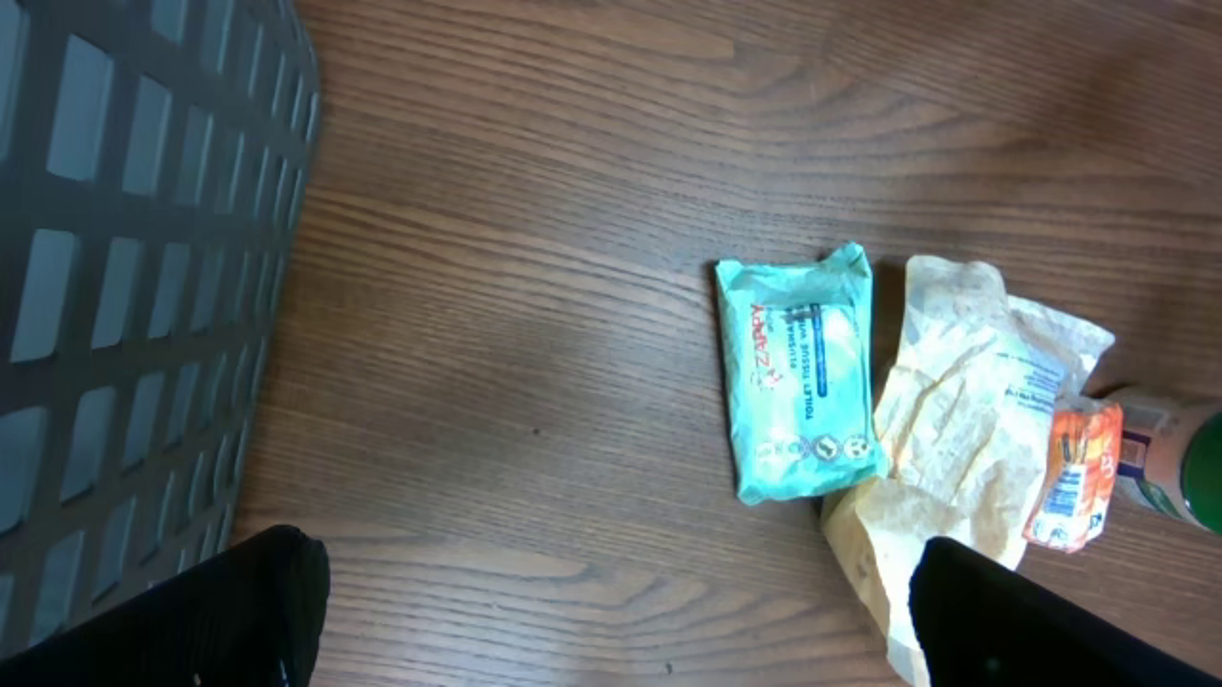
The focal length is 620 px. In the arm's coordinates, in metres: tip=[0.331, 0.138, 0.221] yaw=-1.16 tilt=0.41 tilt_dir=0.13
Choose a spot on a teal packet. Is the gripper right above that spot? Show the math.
Teal packet: at (795, 308)
Where the gripper would land: (560, 381)
Gap right in the picture ≈ 0.114 m
Gap up in the picture ≈ 0.039 m
Picture right, in the arm's axes = (cos(yaw), sin(yaw)) = (cos(-1.16), sin(-1.16)) = (0.399, -0.917)
Picture up, in the arm's axes = (-sin(yaw), cos(yaw)) = (0.917, 0.399)
Move = gap right * picture right + gap up * picture up = 0.114 * (0.399, -0.917) + 0.039 * (0.917, 0.399) = (0.081, -0.089) m
New position = tip + move = (0.331, 0.138) + (0.081, -0.089) = (0.412, 0.049) m
Distance to move = sqrt(0.081^2 + (-0.089)^2) = 0.120 m
Lined up (within 0.02 m)? 0.120 >= 0.02, so no
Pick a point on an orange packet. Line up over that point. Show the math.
Orange packet: at (1066, 518)
Where the gripper would land: (560, 381)
Gap right in the picture ≈ 0.253 m
Gap up in the picture ≈ -0.067 m
Picture right, in the arm's axes = (cos(yaw), sin(yaw)) = (cos(-1.16), sin(-1.16)) = (0.399, -0.917)
Picture up, in the arm's axes = (-sin(yaw), cos(yaw)) = (0.917, 0.399)
Move = gap right * picture right + gap up * picture up = 0.253 * (0.399, -0.917) + (-0.067) * (0.917, 0.399) = (0.040, -0.259) m
New position = tip + move = (0.331, 0.138) + (0.040, -0.259) = (0.371, -0.121) m
Distance to move = sqrt(0.040^2 + (-0.259)^2) = 0.262 m
Lined up to begin with (within 0.02 m)? 0.262 >= 0.02, so no
